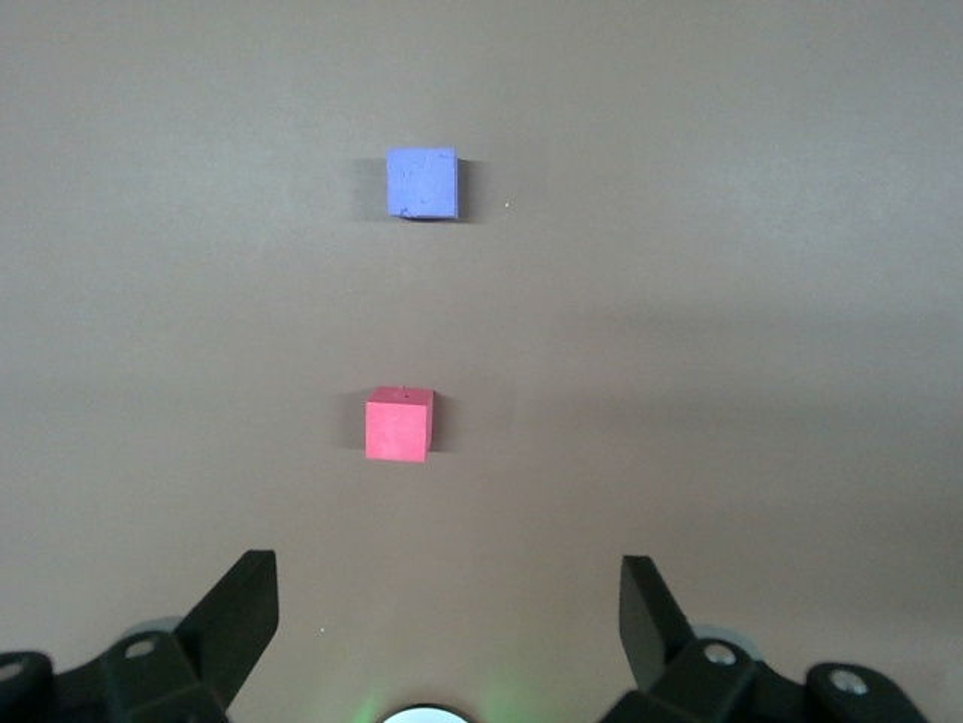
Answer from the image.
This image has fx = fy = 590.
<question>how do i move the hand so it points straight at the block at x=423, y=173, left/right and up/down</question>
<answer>1.8 in to the left / 8.0 in up.</answer>
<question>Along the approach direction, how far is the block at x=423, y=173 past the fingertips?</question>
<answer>14.9 in.</answer>
